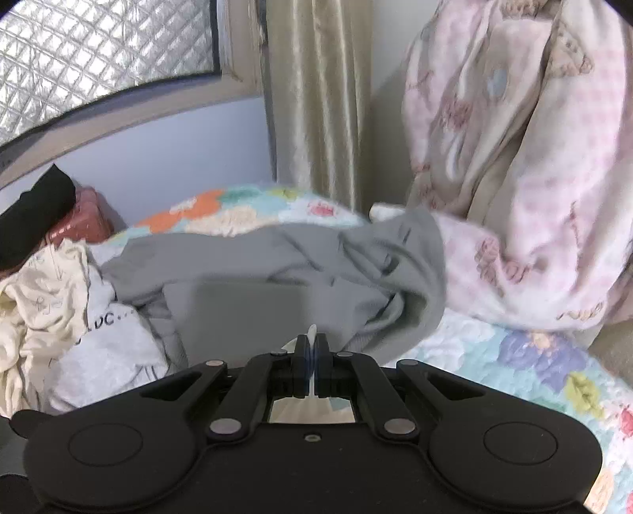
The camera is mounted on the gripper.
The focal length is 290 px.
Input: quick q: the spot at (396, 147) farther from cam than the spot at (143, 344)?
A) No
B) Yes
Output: B)
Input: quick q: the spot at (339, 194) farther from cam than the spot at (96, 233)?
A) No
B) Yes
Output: B)
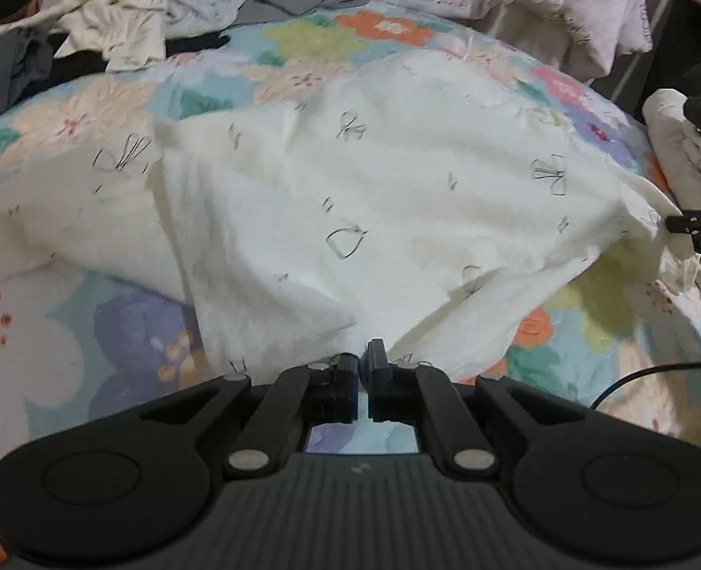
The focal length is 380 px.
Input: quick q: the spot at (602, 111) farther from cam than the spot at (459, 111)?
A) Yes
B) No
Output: A)
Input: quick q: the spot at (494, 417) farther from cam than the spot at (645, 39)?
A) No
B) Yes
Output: A)
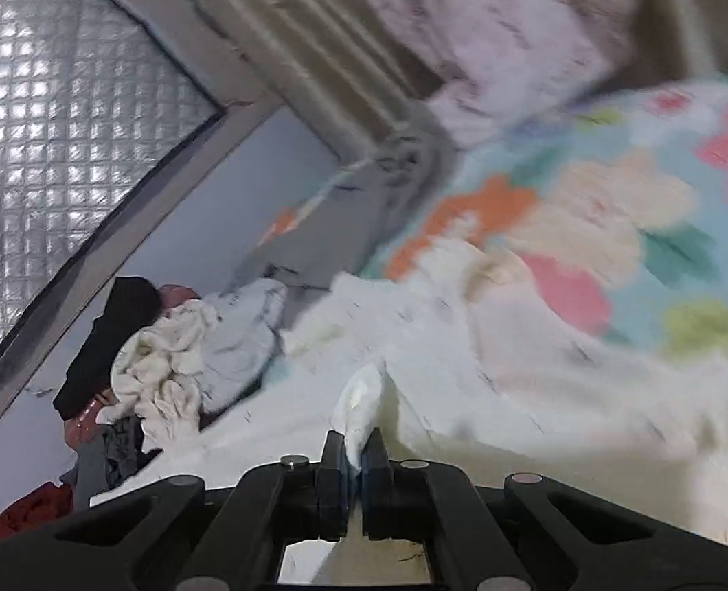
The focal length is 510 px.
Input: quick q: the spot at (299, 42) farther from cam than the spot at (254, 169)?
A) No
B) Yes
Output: A)
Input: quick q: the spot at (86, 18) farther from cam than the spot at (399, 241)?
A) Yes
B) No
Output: A)
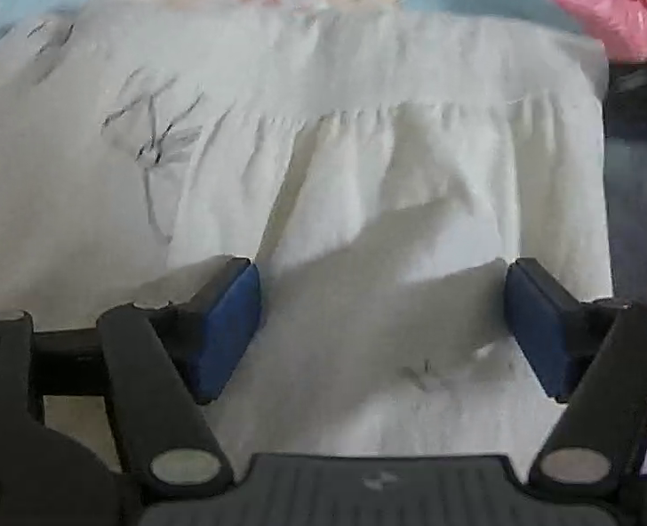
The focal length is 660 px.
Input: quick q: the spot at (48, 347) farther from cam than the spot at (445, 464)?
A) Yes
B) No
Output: A)
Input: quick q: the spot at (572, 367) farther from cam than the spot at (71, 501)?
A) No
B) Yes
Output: B)
